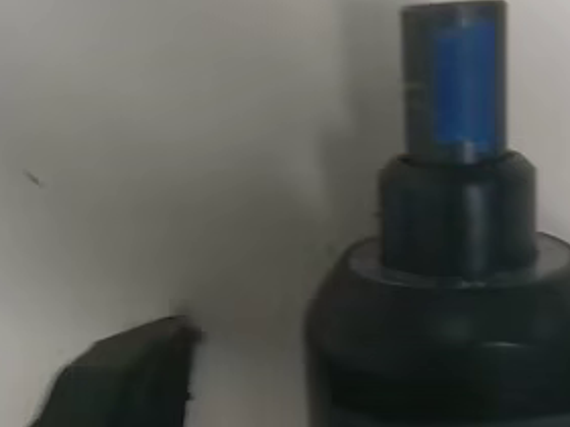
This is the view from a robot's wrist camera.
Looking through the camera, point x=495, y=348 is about 3 inches away.
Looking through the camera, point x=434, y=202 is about 3 inches away.
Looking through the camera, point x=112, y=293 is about 4 inches away.
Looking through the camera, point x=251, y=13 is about 4 inches away.
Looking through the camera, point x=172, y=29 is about 4 inches away.
